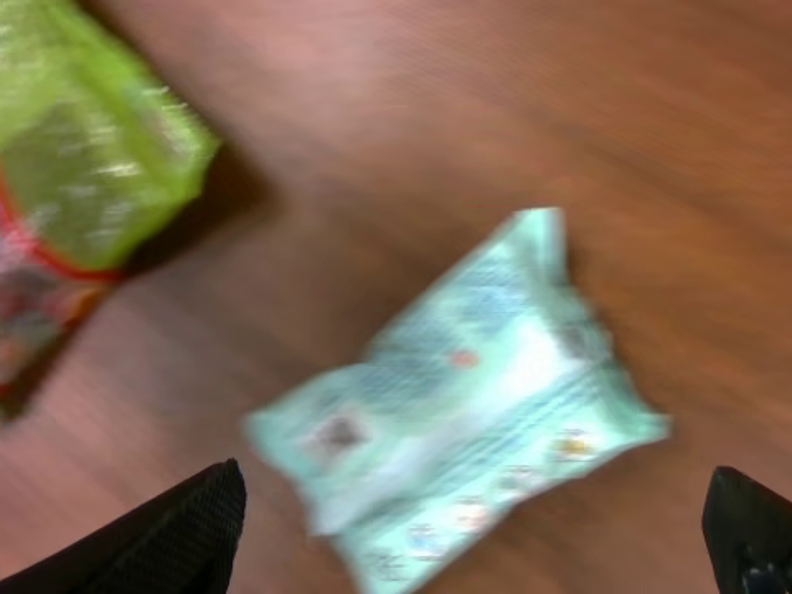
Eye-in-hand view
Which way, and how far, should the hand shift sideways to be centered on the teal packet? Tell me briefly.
0.4 centimetres right, roughly.

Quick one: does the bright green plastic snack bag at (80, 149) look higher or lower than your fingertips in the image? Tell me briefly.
In the image, the bright green plastic snack bag at (80, 149) appears higher than the fingertips.

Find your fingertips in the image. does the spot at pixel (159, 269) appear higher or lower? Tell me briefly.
The spot at pixel (159, 269) is higher in the image.

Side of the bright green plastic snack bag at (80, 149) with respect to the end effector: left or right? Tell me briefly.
Left.

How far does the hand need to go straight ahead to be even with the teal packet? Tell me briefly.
7.2 centimetres ahead.

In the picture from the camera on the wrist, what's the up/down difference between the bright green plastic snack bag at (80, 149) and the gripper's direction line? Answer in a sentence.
I'd say 3.9 centimetres up.

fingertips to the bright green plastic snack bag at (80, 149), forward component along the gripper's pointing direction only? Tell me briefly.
Around 13.1 centimetres forward.

